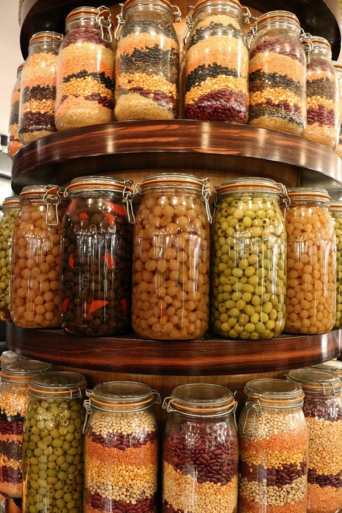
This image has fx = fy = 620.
Depth reading at the point at (16, 437)? In cm, please.
Around 121.1 cm.
How far is the jar of green olives at (248, 260) from me, looking through this camera? In cm, please.
Around 101.7 cm.
What depth does the camera see the glass jar at (171, 258) at? In cm, please.
Around 99.3 cm.
How much distance separates the camera from the point at (228, 245)? In cm, please.
Around 103.2 cm.
What distance separates the jar of green olives at (248, 260) from the glass jar at (171, 258)? In cm, please.
Around 12.8 cm.
